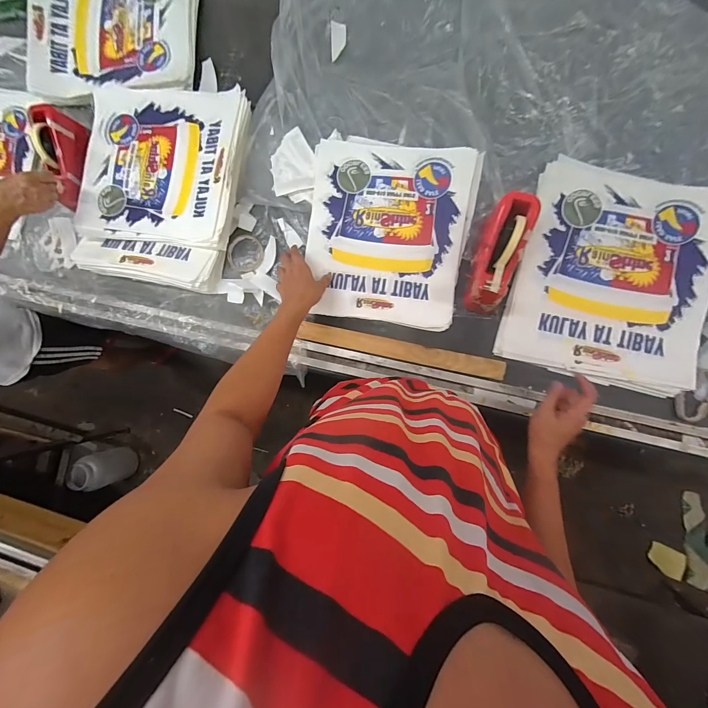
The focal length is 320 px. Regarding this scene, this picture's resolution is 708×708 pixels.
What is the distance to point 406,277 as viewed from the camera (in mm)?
670

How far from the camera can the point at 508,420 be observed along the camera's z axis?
60.9cm

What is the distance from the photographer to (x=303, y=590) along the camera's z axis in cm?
14.4

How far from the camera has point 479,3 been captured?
673 mm

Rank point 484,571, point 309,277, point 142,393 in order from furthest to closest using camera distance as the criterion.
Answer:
1. point 142,393
2. point 309,277
3. point 484,571

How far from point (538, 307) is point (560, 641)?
563 mm

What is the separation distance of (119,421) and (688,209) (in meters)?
2.187

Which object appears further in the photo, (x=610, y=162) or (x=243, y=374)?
(x=610, y=162)

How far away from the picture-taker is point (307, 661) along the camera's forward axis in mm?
125

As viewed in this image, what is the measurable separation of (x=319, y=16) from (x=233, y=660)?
3.521 ft

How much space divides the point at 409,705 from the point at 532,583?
166 mm

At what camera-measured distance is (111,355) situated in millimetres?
1379

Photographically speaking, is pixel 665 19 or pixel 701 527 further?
pixel 701 527

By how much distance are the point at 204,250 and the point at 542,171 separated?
72.3 cm

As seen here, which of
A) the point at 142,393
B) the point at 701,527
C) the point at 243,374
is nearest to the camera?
the point at 243,374

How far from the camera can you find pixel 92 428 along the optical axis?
1670mm

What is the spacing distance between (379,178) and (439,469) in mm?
631

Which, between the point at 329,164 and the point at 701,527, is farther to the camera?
the point at 701,527

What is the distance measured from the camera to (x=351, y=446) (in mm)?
266

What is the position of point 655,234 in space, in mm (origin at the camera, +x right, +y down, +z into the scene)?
(581, -230, 609)

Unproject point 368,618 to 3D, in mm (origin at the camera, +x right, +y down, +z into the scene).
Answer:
(7, 121, 144)

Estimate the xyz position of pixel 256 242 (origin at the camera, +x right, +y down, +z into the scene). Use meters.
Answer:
(-0.225, -0.257, 0.730)

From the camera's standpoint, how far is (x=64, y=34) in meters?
0.762
